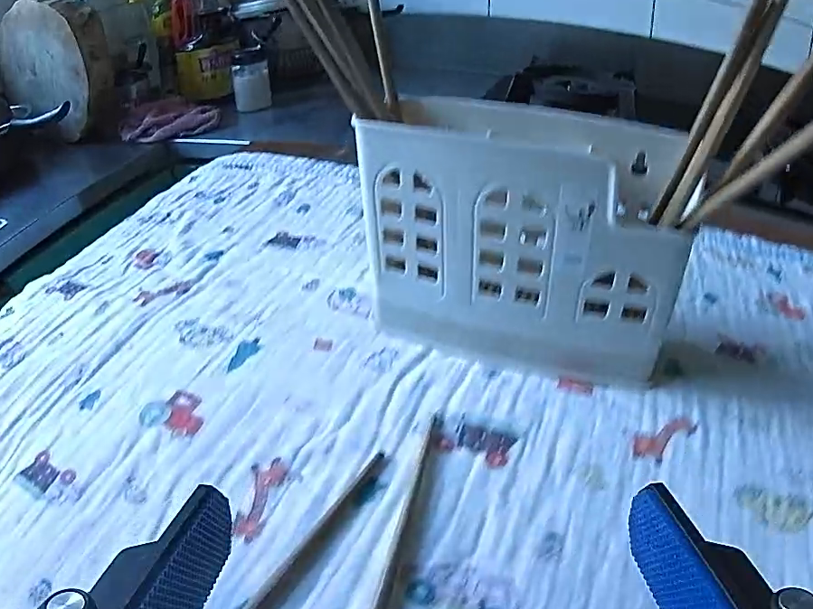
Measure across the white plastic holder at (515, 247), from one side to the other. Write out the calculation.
Real size ≈ 15.8 cm
Opposite edges: (494, 360), (534, 106)
Size in pixels = sqrt((534 - 494)^2 + (360 - 106)^2) = 257 px
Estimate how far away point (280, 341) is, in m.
0.363
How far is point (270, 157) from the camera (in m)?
0.633
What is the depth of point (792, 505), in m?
0.249
